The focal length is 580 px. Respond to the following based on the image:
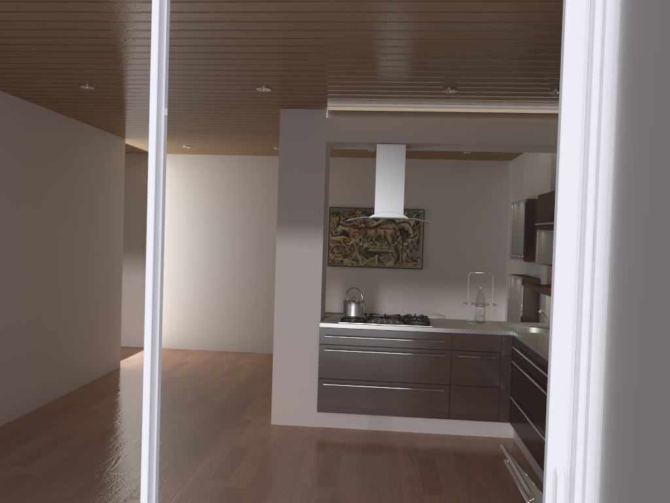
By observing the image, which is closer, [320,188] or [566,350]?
[566,350]

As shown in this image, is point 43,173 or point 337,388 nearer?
point 337,388

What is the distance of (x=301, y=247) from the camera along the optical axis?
494 cm

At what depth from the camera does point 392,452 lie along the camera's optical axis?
442 cm

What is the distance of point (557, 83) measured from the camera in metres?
3.88

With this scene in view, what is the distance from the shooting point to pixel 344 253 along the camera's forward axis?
7.84 meters

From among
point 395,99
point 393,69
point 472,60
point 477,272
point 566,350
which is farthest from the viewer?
point 477,272

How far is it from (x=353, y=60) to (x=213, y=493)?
2.81 m

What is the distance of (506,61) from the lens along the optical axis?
136 inches

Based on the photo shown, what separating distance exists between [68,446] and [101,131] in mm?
3377

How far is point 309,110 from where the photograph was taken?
4907mm

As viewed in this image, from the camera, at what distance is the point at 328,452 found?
438 centimetres

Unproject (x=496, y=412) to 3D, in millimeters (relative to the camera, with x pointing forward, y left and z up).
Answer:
(4759, -1323, -1323)

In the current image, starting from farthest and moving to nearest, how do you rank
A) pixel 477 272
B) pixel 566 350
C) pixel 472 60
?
1. pixel 477 272
2. pixel 472 60
3. pixel 566 350

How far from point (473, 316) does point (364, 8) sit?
5660mm

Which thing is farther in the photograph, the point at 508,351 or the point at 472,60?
the point at 508,351

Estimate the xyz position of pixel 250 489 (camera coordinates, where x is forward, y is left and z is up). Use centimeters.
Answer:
(371, 54, -152)

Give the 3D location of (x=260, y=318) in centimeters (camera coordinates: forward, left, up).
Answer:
(798, 103, -92)

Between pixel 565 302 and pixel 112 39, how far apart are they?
9.51 ft

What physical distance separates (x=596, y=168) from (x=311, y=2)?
1731 mm

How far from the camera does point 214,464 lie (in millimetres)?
4101

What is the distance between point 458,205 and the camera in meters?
7.72

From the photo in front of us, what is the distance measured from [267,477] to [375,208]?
2.30 metres
